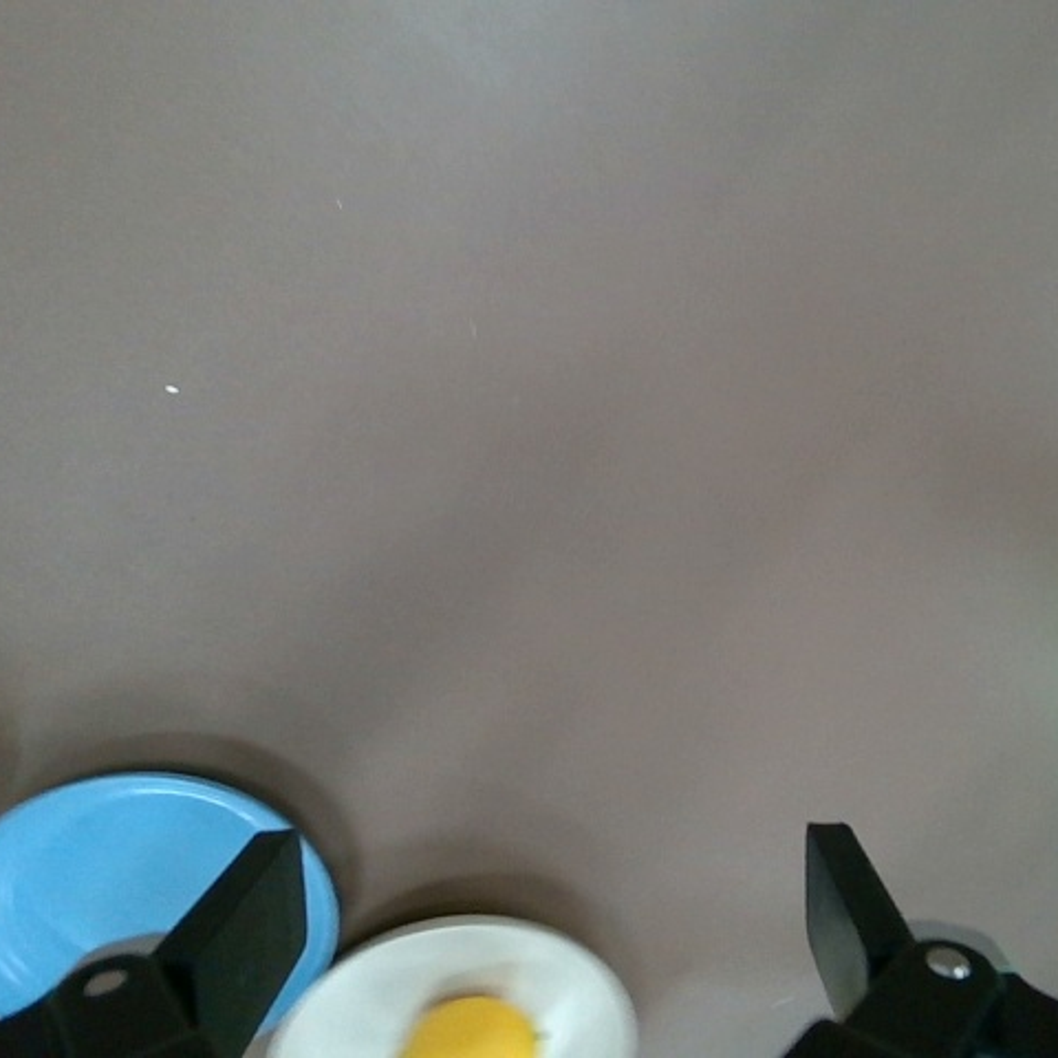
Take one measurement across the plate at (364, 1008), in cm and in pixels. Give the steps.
Actual size ~ 19.1 cm
Opposite edges: (311, 987), (622, 987)
Size in pixels = 622 - 311 = 311 px
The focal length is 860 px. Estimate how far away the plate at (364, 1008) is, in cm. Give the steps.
Distance = focal length * actual size / size in pixels = 860 * 19.1 / 311 = 52.8 cm
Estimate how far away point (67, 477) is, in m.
0.40
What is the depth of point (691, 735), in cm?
51.2
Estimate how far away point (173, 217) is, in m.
0.37
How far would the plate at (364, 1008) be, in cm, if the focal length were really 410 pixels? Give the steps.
Distance = focal length * actual size / size in pixels = 410 * 19.1 / 311 = 25.2 cm
